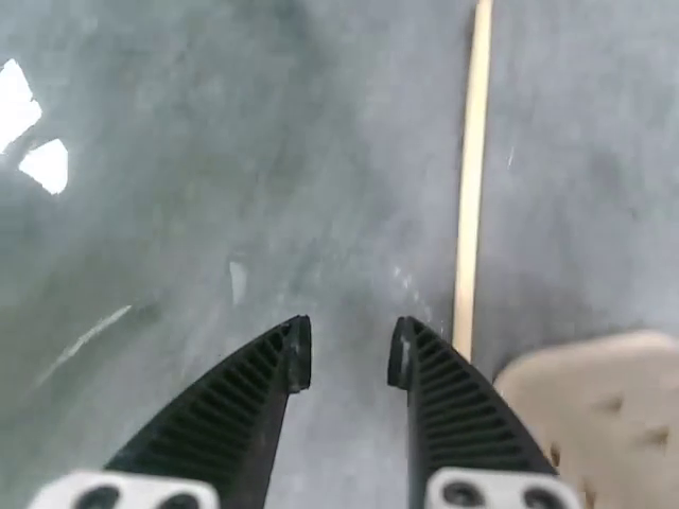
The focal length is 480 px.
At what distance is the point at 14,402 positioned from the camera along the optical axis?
14.4cm

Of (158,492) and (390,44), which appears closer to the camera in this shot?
(158,492)

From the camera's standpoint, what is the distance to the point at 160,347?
0.486ft

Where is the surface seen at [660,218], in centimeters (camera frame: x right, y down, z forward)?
(10.7, -1.3, 16.6)

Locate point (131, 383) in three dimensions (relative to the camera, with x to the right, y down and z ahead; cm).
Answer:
(-6.8, 4.0, 14.9)

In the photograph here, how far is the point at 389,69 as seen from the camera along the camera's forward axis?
5.71 inches

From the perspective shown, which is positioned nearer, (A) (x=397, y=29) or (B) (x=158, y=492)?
(B) (x=158, y=492)

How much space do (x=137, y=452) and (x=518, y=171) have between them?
13.2 cm

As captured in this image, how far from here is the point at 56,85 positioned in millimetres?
133

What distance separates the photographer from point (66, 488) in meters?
0.071

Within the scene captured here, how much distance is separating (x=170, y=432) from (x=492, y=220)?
115 millimetres

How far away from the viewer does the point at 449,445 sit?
0.086 m

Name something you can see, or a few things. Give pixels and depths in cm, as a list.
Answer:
- loose chopstick (469, 180): 15.2 cm

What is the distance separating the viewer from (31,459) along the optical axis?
148 millimetres

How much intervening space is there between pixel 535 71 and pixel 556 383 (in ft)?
0.336

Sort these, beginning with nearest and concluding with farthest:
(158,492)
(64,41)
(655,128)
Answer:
(158,492), (64,41), (655,128)

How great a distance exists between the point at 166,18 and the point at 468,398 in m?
0.127

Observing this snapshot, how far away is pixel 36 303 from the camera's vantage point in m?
0.141
